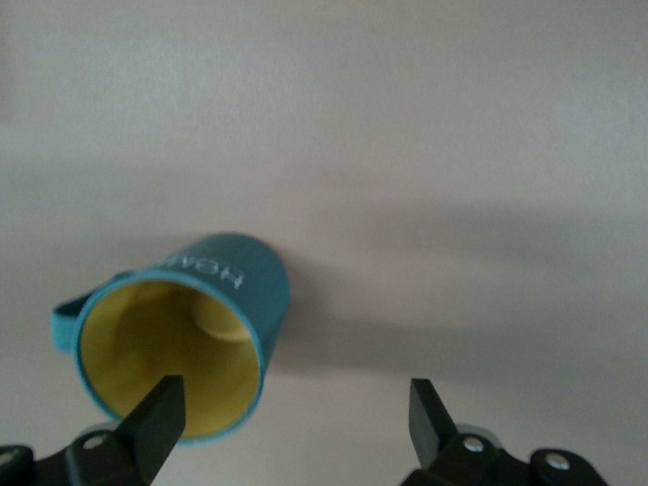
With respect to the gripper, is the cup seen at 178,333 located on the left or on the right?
left
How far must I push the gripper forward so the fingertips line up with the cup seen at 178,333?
81 millimeters
